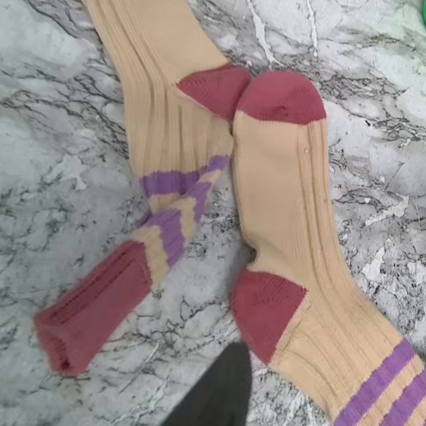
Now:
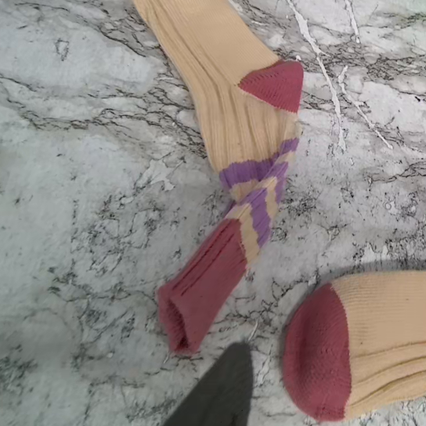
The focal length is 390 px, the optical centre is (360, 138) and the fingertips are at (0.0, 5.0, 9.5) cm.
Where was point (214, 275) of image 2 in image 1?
[105, 301]
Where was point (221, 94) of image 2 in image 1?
[155, 92]
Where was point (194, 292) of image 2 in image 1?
[78, 320]
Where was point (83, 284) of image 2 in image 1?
out of view
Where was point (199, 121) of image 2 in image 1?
[127, 119]
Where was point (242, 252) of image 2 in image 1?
[146, 274]
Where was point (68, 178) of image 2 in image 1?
out of view
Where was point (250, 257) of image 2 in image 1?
[157, 277]
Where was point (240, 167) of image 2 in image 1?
[162, 177]
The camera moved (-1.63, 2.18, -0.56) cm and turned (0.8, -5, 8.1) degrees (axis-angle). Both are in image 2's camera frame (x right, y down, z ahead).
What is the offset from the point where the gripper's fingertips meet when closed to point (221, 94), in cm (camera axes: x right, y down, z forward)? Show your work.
In image 1: (155, 92)
Lens distortion: small
Without the rotation = (155, 92) rotated by (-0.8, 5, -8.1) degrees = (193, 125)
Parallax in y = 125 - 94 = 31 px
Pixels from centre = 125 - 138 = -13 px
Depth = (focal length · move down - pixels from centre · move ahead) / parallax = (390 · 2.18 - (-13) · (-0.56)) / 31 = (850.2 - 7.28) / 31 = 842.92 / 31 = 27.2 cm
Right of the camera ≈ -9.8 cm
Down from the camera ≈ -2.9 cm
From the fingertips = (right, down, depth) - fingertips = (-9.8, -2.9, 27.2) - (0.0, 5.0, 9.5) = (-9.8, -7.9, 17.7) cm
Between the fingers? no
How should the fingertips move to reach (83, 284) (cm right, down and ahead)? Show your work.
In image 1: out of view, so can't triangulate
Depth by eye ≈ 20.7 cm
Right of the camera ≈ -14.8 cm
Down from the camera ≈ 7.2 cm
From the fingertips = (right, down, depth) - fingertips = (-14.8, 7.2, 20.7) - (0.0, 5.0, 9.5) = (-14.8, 2.2, 11.2) cm
Between the fingers? no
